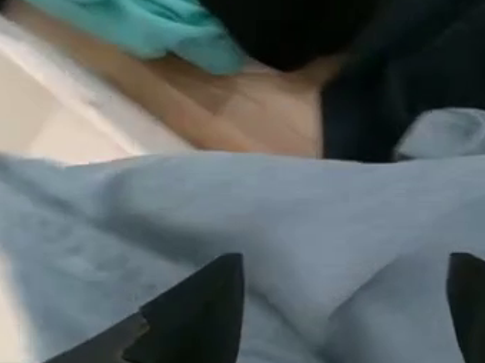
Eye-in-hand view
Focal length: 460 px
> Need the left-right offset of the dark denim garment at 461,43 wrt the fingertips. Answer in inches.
Should be 4.2in to the right.
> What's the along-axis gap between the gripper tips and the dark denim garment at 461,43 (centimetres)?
26.1cm more.
